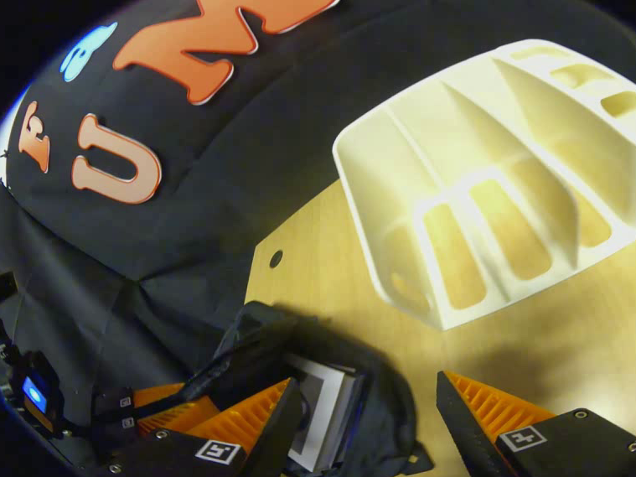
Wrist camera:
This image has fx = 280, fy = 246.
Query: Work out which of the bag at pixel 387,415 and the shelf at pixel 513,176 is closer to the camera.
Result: the bag
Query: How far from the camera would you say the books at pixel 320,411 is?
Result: approximately 9.7 inches
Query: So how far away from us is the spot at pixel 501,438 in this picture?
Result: approximately 1.9 inches
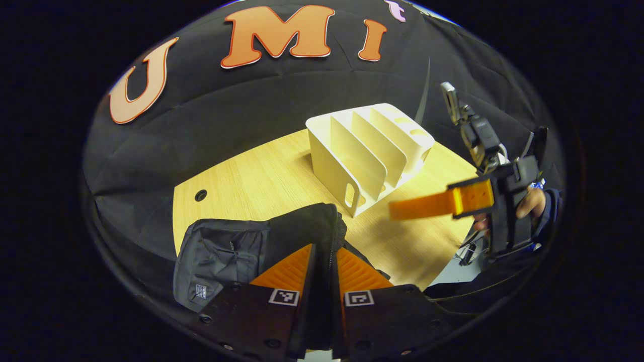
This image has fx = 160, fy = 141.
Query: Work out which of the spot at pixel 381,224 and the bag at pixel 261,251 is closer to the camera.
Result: the bag at pixel 261,251
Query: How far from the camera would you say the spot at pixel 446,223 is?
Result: approximately 15.1 inches
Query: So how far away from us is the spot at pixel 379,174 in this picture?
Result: approximately 15.3 inches
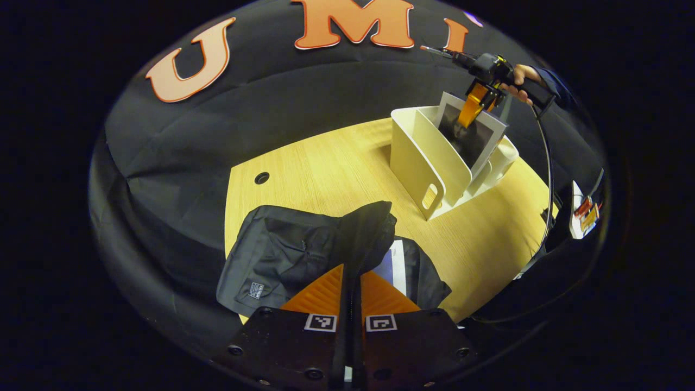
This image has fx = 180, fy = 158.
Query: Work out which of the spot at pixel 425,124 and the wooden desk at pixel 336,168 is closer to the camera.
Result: the spot at pixel 425,124
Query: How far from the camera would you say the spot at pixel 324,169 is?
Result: approximately 21.4 inches
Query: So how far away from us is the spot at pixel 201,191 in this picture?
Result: approximately 23.6 inches
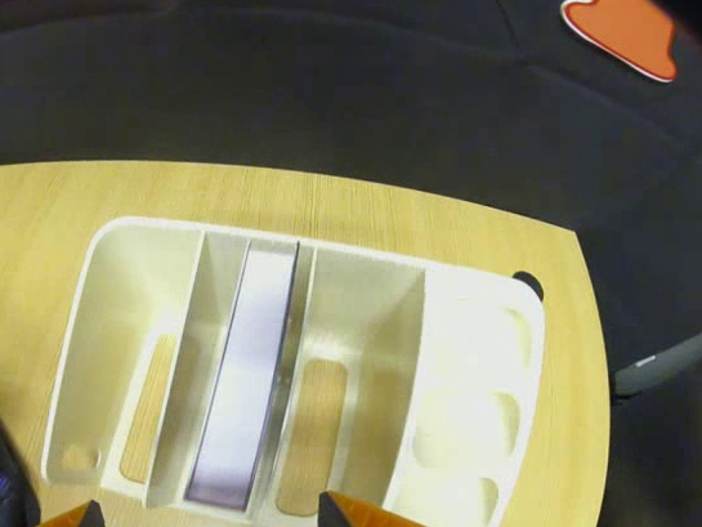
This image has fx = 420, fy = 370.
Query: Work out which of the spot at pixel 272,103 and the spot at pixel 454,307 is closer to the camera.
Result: the spot at pixel 454,307
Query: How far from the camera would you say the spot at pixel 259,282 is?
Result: approximately 9.1 inches
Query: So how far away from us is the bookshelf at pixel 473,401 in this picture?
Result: approximately 11.0 inches
